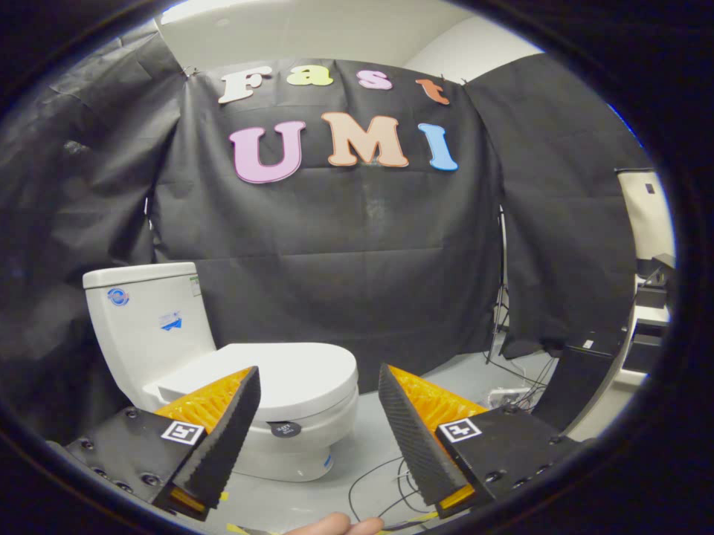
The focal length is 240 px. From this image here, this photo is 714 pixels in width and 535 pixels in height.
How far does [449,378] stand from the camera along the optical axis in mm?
954

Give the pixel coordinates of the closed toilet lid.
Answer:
(289,371)

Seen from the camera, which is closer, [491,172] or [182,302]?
[182,302]

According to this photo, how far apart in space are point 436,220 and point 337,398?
856 mm

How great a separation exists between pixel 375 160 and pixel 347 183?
168 mm

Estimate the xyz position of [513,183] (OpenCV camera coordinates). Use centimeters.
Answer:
(82.1, -49.8, 99.3)

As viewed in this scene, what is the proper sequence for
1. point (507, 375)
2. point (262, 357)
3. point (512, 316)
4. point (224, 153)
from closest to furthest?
point (262, 357)
point (224, 153)
point (507, 375)
point (512, 316)

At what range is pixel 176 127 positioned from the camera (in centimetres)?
69.2

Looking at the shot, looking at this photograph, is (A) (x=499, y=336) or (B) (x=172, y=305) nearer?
(B) (x=172, y=305)

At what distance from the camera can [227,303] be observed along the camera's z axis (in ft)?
2.637

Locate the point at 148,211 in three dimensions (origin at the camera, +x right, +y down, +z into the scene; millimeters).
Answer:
(-817, -276, 684)

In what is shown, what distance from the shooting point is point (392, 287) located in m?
0.928

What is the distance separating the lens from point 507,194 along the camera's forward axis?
104.0 centimetres

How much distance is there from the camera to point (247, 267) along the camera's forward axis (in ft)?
2.686

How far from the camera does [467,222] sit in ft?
3.231

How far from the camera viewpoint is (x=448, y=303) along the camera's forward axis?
39.54 inches

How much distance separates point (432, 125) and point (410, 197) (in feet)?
1.595

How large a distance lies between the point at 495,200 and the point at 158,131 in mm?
1607
